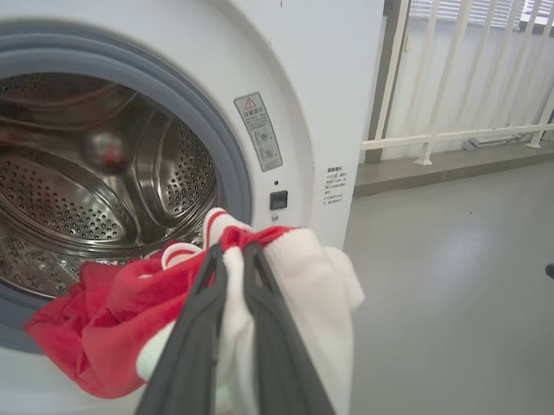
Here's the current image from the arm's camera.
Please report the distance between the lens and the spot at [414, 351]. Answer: 67.3 centimetres
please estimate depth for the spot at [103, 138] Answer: 48.2 centimetres
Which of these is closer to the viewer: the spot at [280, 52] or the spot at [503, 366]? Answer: the spot at [280, 52]
